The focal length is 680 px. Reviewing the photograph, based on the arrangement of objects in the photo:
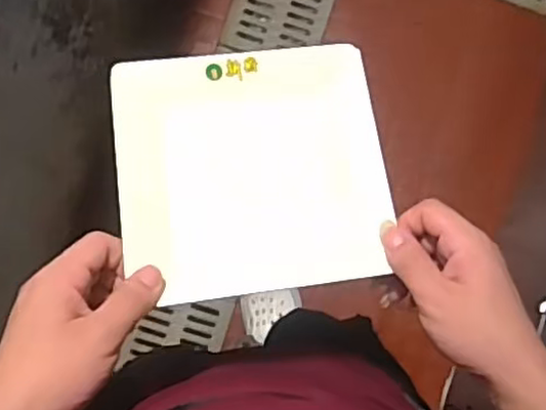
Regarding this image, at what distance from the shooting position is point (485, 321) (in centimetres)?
41.5

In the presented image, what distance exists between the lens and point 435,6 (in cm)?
154.0

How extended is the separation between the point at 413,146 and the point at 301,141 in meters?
1.07

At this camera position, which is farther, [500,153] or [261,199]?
[500,153]

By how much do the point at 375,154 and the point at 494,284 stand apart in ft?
0.44

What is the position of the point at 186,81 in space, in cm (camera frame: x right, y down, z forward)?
(-6.3, -9.1, 51.9)

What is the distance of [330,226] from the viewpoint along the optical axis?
48.5cm

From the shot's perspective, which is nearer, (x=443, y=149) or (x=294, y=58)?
(x=294, y=58)

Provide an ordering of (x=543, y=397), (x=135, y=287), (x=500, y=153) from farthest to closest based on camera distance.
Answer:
(x=500, y=153)
(x=135, y=287)
(x=543, y=397)

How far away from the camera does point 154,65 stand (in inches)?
20.32

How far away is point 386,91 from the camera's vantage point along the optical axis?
1.56 m

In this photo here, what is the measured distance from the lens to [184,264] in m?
0.47

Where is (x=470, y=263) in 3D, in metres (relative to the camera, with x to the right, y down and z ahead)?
(0.128, 0.038, 0.428)

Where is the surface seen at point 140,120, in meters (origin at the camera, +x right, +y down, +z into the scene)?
(-0.094, -0.061, 0.506)

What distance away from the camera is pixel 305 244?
48.3 cm

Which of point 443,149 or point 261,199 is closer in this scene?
point 261,199

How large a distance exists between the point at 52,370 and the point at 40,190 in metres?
0.63

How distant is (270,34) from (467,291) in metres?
1.18

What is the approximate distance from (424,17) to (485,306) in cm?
124.9

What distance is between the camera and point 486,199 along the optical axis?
1456 mm

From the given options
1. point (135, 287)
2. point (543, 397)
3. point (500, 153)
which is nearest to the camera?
point (543, 397)

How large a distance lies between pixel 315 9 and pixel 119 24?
50.9cm

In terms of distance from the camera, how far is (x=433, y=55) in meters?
1.53
